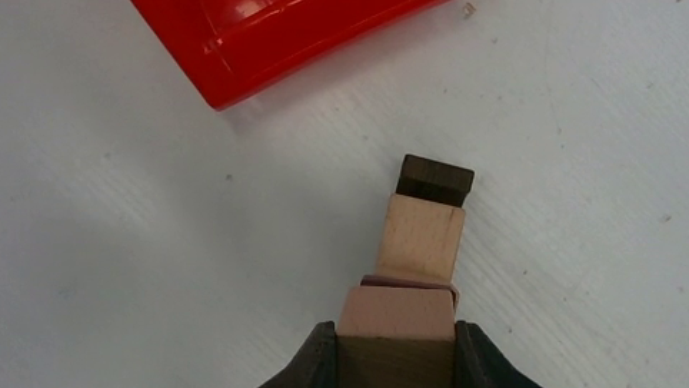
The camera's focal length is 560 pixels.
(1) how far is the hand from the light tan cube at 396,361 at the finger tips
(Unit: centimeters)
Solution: roughly 2.1 cm
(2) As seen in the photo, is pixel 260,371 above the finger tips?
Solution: no
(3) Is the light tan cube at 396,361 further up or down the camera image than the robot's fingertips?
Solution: down
